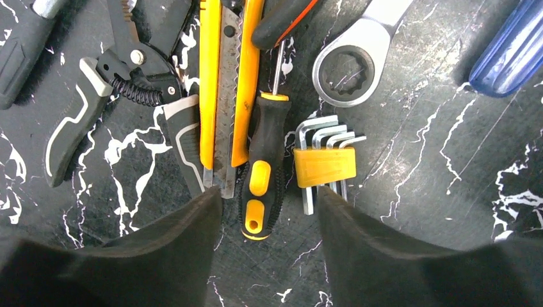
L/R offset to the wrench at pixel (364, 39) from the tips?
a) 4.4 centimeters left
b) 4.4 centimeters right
b)
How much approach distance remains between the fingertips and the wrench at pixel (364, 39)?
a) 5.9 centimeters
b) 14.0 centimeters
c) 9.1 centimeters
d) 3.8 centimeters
d)
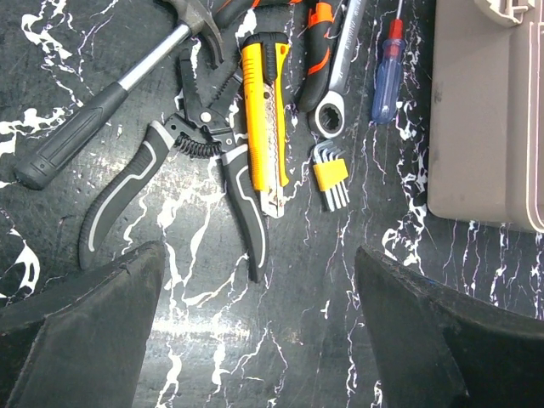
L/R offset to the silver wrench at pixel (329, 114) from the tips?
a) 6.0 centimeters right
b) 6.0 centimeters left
a)
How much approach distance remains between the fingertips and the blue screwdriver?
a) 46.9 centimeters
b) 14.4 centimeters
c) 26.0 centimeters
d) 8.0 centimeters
c)
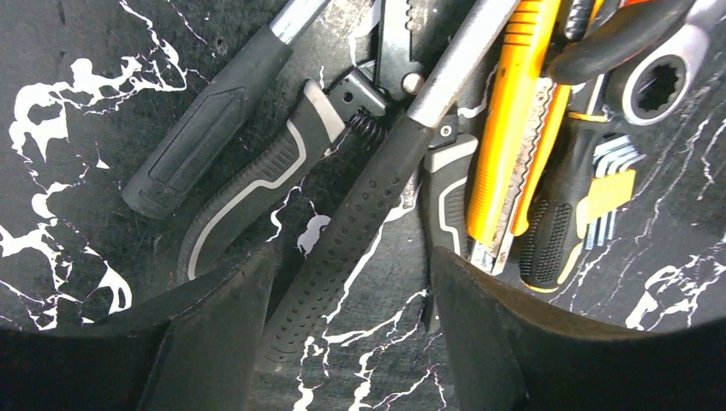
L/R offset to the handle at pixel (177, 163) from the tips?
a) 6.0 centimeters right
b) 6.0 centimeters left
b)
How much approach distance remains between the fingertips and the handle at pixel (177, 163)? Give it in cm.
1.2 centimeters
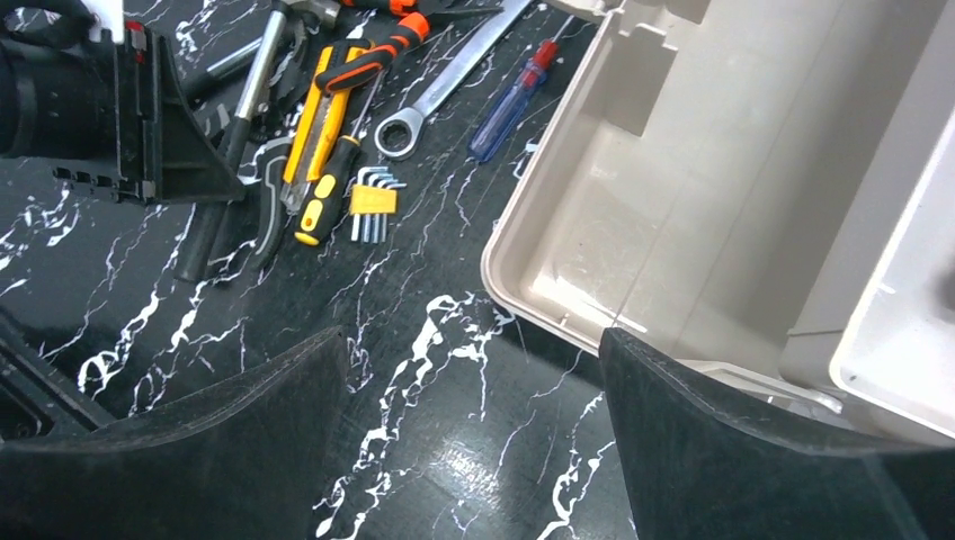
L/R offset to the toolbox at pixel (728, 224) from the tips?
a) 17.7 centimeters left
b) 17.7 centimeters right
b)
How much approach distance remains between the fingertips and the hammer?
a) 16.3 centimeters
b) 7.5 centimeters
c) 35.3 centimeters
a)
